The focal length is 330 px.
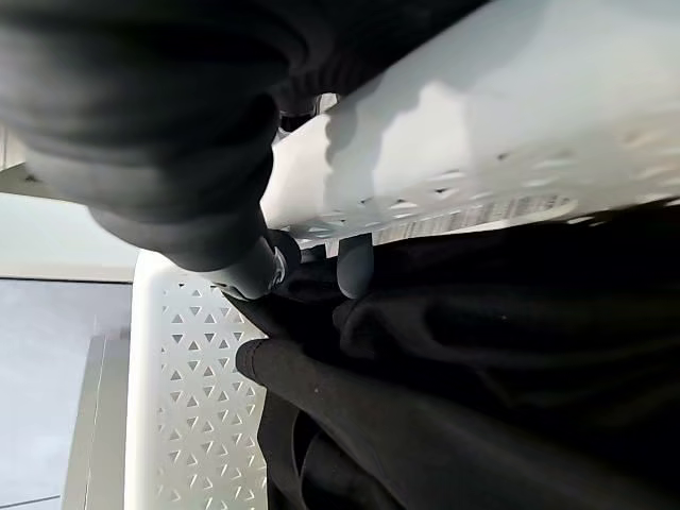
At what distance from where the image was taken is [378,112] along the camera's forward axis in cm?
6.8

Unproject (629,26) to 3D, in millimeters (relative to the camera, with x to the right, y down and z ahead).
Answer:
(38, -30, 40)

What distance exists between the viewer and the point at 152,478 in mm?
160

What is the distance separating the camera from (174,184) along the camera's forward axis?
6.4 cm

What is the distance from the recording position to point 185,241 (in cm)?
7.8

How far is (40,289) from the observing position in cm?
72.1

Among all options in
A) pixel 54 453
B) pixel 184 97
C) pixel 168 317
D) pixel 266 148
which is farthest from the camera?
pixel 54 453

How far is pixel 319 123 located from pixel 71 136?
0.048m

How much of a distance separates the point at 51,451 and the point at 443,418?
1.146 m

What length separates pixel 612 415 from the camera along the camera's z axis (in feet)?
0.270

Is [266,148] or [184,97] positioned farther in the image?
[266,148]

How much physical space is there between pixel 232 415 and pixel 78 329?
80.0 cm

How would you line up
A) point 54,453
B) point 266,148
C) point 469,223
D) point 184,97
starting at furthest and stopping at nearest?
point 54,453, point 469,223, point 266,148, point 184,97

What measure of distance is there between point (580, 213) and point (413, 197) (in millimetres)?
46

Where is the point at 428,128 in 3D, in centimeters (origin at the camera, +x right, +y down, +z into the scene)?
(2.0, -2.7, 6.3)

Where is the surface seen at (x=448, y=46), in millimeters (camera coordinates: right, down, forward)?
(20, -36, 53)

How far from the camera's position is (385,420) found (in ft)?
0.294

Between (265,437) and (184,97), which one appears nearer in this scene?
(184,97)

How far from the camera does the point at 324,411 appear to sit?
0.345 ft

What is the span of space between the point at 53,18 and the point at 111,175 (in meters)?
0.025

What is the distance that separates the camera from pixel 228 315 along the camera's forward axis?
175 millimetres

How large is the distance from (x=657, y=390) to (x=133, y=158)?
0.121m

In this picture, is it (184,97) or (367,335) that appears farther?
(367,335)
